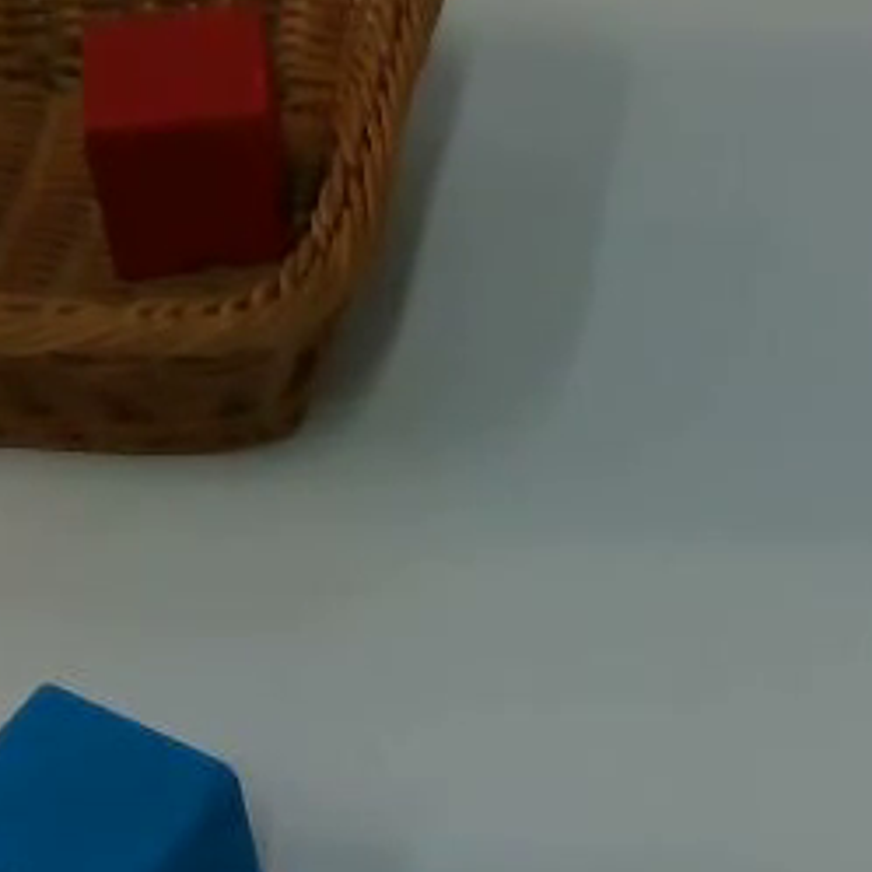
The width across the red cube near column 183, row 120 works out to 0.050 meters.
The Euclidean distance from the blue cube near column 82, row 870 to the red cube near column 183, row 120 measures 0.223 meters.
